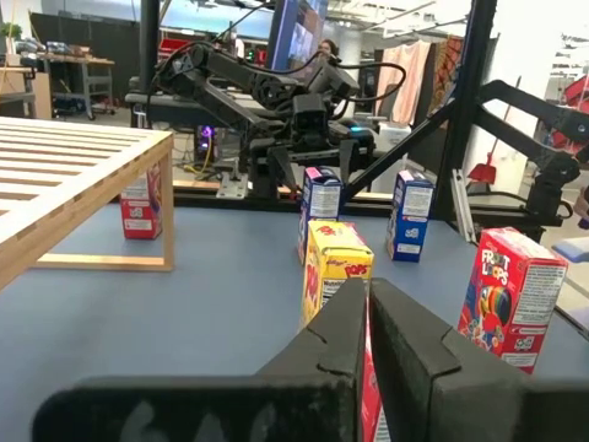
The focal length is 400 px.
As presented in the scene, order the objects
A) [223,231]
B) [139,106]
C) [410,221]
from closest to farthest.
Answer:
1. [410,221]
2. [223,231]
3. [139,106]

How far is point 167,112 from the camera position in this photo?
4.240 ft

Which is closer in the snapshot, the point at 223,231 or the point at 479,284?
the point at 479,284

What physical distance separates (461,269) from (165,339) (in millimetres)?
431

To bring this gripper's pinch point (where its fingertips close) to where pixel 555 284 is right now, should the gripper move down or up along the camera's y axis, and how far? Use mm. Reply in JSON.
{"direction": "down", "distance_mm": 34}

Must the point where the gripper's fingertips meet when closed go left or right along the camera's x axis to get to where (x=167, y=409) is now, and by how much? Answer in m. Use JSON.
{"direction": "left", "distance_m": 0.032}

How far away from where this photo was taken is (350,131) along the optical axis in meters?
0.605

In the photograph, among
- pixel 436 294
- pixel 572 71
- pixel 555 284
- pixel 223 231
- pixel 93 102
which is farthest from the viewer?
pixel 93 102

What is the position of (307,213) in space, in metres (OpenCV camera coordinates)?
(0.018, -0.010, 0.524)

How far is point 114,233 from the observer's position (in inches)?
24.22

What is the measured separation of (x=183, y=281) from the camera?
0.499 meters

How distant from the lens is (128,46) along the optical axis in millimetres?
4473

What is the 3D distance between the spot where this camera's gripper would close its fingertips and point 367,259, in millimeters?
199

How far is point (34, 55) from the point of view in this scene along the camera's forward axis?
4283 millimetres

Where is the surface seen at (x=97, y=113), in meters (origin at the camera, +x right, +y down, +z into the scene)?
(-2.161, -1.185, 4.594)

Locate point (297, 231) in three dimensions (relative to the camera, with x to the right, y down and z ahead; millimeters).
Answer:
(7, 18, 687)

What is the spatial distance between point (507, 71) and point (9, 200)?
4.527m

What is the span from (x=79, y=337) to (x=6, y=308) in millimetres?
95

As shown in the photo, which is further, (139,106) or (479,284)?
(139,106)

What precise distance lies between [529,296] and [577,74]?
14.820ft

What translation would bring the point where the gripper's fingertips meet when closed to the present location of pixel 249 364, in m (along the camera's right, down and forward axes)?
(-0.060, 0.110, 0.257)

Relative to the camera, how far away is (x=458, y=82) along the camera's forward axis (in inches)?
28.54

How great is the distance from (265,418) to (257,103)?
746 millimetres

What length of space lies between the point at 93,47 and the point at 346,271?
198.46 inches

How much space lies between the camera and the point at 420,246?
1.931ft

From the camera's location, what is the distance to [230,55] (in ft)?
2.268

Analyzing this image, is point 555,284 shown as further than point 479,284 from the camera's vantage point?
No
